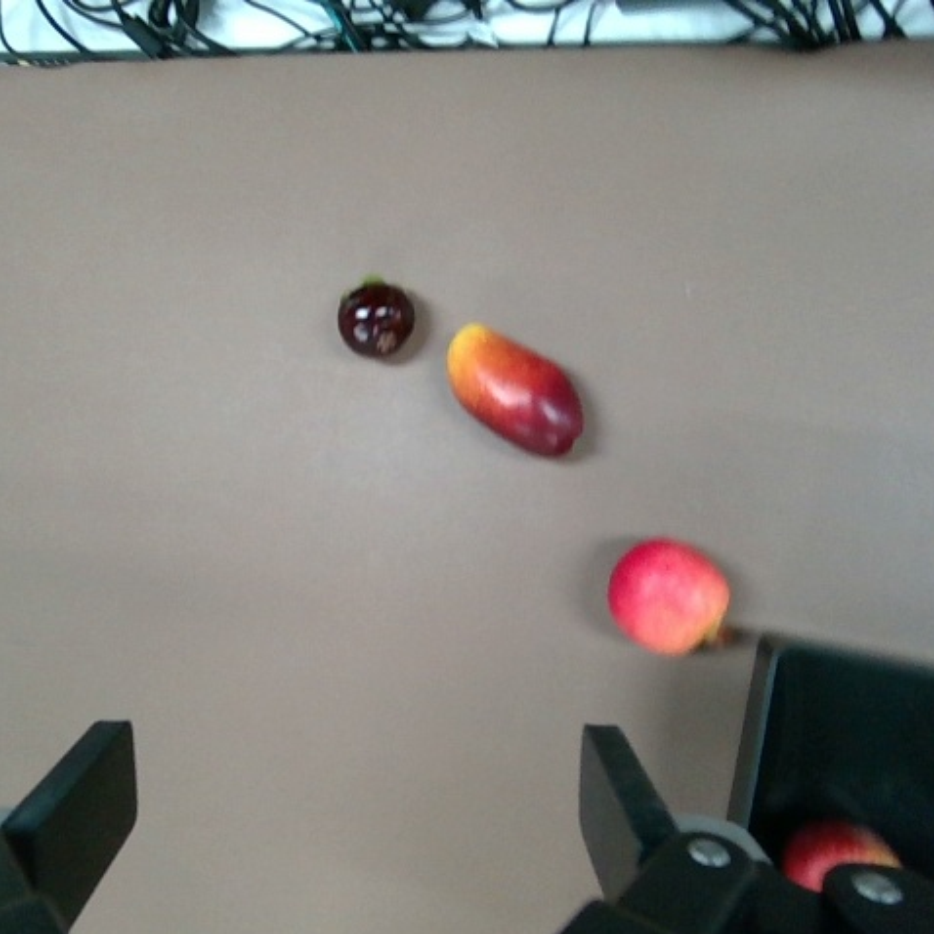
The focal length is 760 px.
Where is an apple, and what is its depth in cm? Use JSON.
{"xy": [665, 591], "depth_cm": 49.1}
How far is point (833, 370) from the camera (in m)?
0.53
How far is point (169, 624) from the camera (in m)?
0.69
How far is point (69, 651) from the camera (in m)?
0.72
